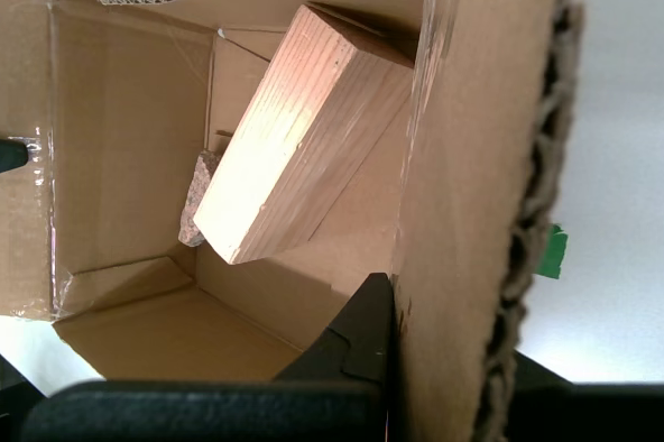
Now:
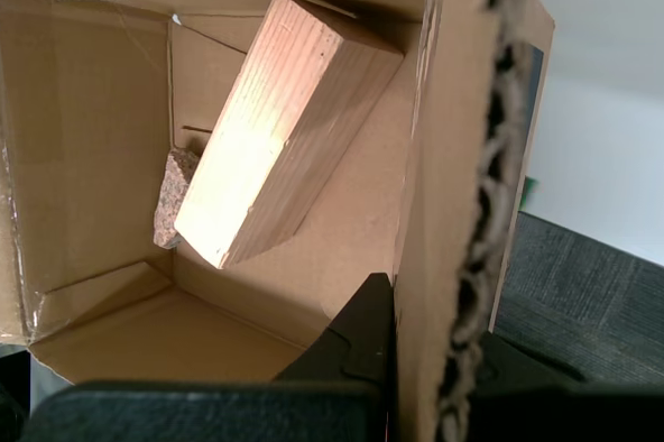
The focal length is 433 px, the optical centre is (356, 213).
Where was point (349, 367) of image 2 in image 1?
on the gripper
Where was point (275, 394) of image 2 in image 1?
on the gripper
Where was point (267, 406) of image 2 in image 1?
on the gripper
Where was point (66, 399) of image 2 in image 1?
on the gripper
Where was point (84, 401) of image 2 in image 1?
on the gripper
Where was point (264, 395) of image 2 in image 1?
on the gripper
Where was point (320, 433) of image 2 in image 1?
on the gripper
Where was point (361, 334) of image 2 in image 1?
on the gripper
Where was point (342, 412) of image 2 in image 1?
on the gripper
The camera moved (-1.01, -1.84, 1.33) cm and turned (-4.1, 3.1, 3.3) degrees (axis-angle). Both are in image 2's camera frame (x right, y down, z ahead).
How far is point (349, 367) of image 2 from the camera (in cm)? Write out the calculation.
Same point in image 1: it moves with the camera, so can't triangulate
Depth by eye ≈ 6.0 cm
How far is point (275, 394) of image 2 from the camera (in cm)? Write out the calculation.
Same point in image 1: it moves with the camera, so can't triangulate
Depth by eye ≈ 3.3 cm
